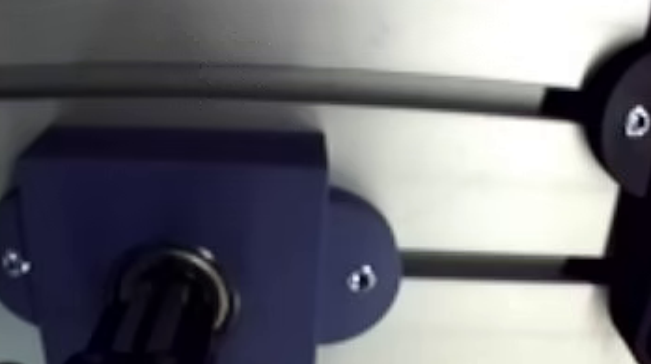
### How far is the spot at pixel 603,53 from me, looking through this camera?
About 17.8 centimeters

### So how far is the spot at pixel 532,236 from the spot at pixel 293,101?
About 7.8 centimeters

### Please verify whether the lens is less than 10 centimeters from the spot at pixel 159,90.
No

